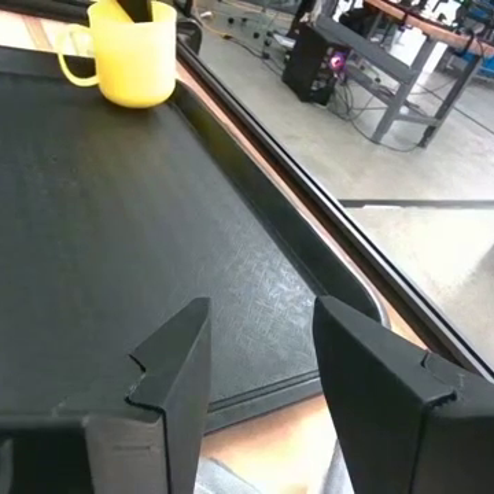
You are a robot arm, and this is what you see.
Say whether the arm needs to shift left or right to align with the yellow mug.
left
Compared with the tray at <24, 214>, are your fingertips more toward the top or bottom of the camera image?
bottom
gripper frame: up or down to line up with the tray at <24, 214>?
down
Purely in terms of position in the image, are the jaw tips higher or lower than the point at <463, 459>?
higher
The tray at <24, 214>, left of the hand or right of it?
left
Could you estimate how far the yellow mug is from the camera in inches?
17.1 inches
